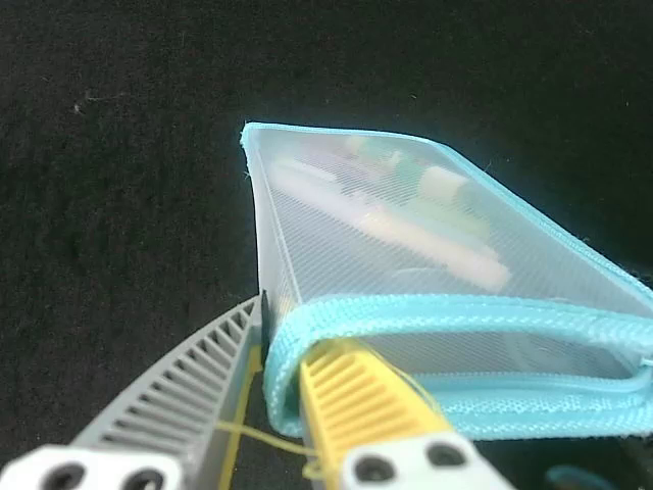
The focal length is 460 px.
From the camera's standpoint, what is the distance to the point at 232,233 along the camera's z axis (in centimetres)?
34.0

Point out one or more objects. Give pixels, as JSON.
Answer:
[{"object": "mesh", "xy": [305, 266]}]

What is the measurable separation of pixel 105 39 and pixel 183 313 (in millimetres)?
290

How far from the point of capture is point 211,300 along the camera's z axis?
0.32m

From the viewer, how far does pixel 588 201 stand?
0.31 meters

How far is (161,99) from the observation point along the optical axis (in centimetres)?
40.1

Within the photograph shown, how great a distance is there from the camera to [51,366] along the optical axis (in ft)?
1.06

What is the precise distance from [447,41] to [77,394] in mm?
382

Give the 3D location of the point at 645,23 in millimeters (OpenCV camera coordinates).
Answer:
(247, -173, 353)

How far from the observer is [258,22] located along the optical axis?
1.360 feet

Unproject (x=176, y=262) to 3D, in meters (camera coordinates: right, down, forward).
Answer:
(-0.110, 0.011, 0.338)

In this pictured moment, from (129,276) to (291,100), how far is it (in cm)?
18.7

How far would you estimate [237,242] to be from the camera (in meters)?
0.34

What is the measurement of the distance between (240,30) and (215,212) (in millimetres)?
182

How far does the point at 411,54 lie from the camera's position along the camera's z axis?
1.234ft
